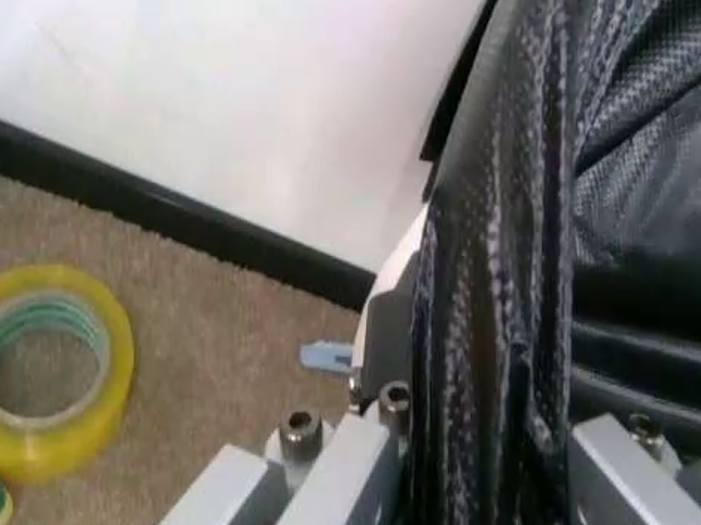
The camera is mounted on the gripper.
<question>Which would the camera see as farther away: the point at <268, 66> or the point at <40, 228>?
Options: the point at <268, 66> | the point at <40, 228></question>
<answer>the point at <40, 228></answer>
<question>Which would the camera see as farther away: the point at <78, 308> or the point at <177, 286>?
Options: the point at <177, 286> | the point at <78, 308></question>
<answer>the point at <177, 286></answer>
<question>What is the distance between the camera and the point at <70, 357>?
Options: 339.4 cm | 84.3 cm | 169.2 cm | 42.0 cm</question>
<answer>42.0 cm</answer>
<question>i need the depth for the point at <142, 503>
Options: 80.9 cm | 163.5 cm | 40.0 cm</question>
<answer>40.0 cm</answer>
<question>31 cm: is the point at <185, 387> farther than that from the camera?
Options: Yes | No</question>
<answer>Yes</answer>
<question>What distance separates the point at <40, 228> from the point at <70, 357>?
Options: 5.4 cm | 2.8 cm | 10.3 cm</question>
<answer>10.3 cm</answer>
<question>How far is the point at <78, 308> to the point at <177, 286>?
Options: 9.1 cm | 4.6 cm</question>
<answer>9.1 cm</answer>
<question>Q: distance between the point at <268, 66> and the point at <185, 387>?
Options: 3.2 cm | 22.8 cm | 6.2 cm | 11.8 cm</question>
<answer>22.8 cm</answer>
